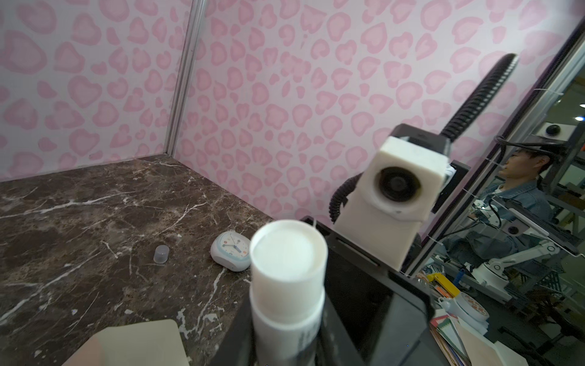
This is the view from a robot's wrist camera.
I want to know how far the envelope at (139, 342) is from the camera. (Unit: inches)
12.0in

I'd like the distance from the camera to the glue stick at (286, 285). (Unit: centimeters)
5.3cm

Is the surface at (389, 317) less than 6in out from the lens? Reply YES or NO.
YES

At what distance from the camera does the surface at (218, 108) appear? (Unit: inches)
31.0in

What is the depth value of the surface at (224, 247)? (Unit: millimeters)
493mm

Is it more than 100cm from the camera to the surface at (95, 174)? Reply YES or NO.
NO

